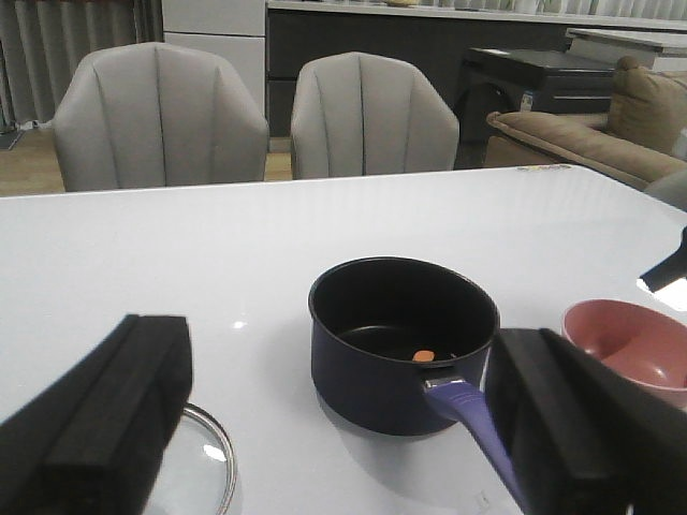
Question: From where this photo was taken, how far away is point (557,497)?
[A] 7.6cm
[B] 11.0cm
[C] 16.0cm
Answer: A

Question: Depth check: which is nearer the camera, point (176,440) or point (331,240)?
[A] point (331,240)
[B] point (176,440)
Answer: B

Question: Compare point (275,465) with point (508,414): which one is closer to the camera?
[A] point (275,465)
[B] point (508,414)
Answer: B

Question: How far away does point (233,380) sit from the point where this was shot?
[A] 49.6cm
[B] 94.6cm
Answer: A

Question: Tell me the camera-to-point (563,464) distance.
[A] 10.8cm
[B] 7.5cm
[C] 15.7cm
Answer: B

